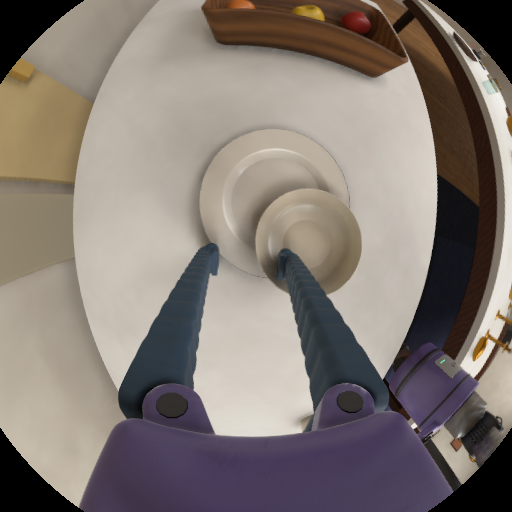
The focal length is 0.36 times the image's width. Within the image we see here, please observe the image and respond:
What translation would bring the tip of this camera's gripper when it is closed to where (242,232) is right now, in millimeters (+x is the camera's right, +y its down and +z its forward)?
(-12, -50, 30)

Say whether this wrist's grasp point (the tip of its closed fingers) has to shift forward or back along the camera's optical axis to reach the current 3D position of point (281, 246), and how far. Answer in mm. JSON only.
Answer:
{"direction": "forward", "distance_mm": 27}

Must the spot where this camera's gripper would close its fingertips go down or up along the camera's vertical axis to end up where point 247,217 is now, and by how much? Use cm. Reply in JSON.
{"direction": "up", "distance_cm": 7.7}

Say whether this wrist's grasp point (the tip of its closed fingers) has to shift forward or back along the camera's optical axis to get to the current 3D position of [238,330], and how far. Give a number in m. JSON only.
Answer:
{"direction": "forward", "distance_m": 0.080}

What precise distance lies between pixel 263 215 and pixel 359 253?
17.2 cm

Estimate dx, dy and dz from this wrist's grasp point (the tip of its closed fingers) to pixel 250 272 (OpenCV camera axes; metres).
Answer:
(0.003, 0.022, 0.033)

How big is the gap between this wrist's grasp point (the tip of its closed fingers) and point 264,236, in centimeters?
5.1

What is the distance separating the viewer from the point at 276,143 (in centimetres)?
29.1

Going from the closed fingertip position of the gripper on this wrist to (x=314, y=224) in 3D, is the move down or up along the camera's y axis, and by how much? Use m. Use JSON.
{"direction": "up", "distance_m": 0.065}

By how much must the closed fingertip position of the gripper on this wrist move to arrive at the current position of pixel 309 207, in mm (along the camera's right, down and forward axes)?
(109, -95, 15)

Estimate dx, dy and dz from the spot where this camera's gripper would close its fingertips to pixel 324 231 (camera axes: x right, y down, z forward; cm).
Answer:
(13.8, -5.3, 2.0)

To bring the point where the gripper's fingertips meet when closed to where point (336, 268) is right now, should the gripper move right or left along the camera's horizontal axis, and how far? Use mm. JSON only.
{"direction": "right", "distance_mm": 157}

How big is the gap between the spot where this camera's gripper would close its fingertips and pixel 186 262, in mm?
130

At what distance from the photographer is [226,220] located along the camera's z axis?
318 mm

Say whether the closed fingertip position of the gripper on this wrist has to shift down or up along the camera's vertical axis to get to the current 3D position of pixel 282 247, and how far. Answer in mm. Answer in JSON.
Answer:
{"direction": "up", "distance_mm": 23}

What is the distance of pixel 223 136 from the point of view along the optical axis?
0.298 meters

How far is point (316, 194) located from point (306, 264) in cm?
12.5

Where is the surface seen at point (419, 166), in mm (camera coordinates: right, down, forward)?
(445, -244, 323)

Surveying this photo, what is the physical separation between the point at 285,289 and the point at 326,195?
0.171 m

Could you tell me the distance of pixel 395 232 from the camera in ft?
1.172
